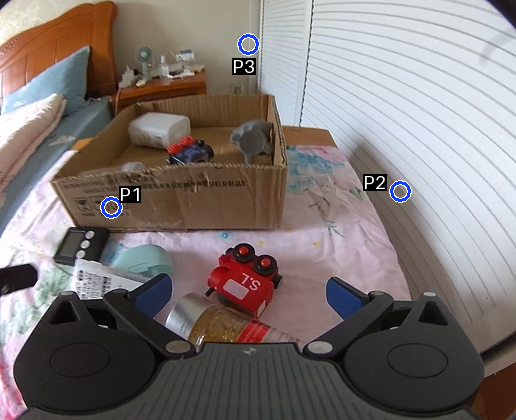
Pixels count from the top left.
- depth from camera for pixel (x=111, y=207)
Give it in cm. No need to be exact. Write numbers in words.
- Twenty-two centimetres
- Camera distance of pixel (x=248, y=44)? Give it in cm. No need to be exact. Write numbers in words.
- One hundred seventeen centimetres
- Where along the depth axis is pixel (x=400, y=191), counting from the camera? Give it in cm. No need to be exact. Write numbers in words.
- Thirty-seven centimetres
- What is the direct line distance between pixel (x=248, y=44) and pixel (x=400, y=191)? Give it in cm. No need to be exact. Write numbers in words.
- One hundred thirty-three centimetres
